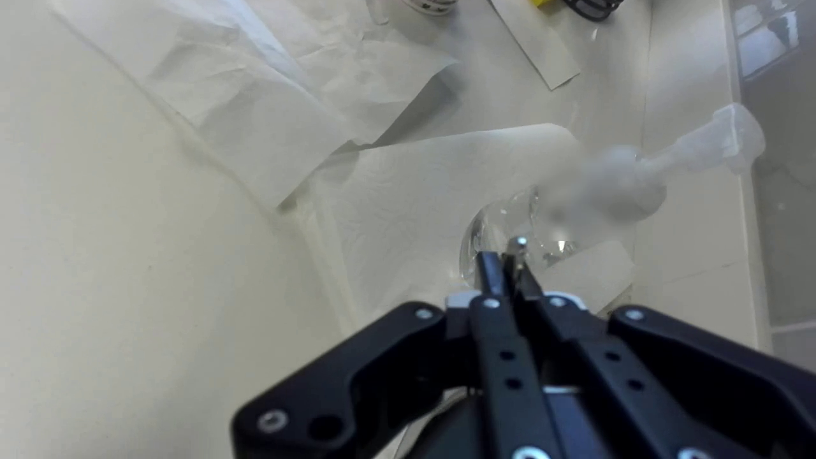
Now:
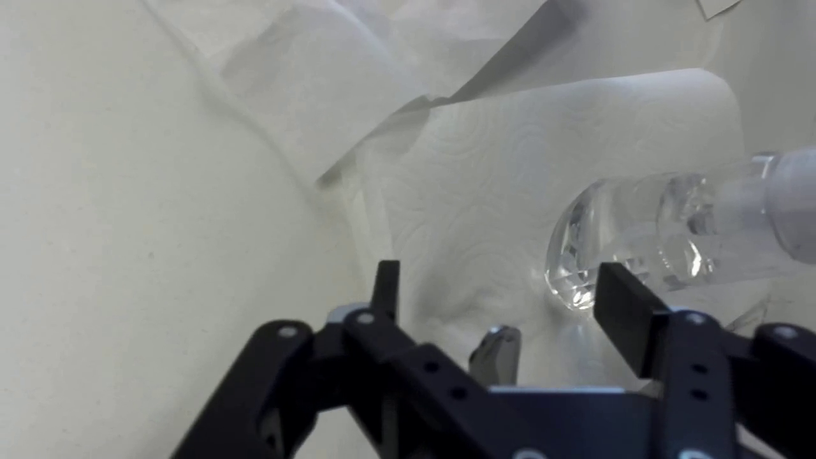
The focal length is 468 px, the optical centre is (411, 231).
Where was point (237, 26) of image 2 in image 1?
[211, 95]
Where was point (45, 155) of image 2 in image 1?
[61, 193]
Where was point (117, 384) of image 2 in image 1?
[128, 371]
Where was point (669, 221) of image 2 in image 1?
[538, 218]
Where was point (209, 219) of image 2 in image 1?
[194, 239]
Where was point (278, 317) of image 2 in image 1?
[255, 313]
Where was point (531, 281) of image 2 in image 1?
[451, 280]
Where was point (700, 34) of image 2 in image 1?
[547, 100]
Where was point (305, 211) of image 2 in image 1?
[269, 231]
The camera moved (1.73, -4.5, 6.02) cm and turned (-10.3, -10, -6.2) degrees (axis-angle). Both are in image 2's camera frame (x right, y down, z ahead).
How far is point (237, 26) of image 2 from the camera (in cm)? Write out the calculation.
Match in image 1: (211, 95)
Lens distortion: small
Without the rotation = (211, 95) rotated by (10.3, 10, 6.2) degrees = (311, -9)
Disparity in x = 311 - 237 = 74 px
Pixels from centre = 311 - 411 = -100 px
Depth = (focal length · move right - pixels from centre · move ahead) / disparity = (468 · 1.73 - (-100) · 6.02) / 74 = (809.64 - (-602)) / 74 = 1411.64 / 74 = 19.1 cm
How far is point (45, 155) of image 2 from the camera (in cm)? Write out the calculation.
Match in image 1: (61, 193)
Lens distortion: small
Without the rotation = (61, 193) rotated by (10.3, 10, 6.2) degrees = (175, 83)
Disparity in x = 175 - 45 = 130 px
Pixels from centre = 175 - 411 = -236 px
Depth = (focal length · move right - pixels from centre · move ahead) / disparity = (468 · 1.73 - (-236) · 6.02) / 130 = (809.64 - (-1420.72)) / 130 = 2230.36 / 130 = 17.2 cm
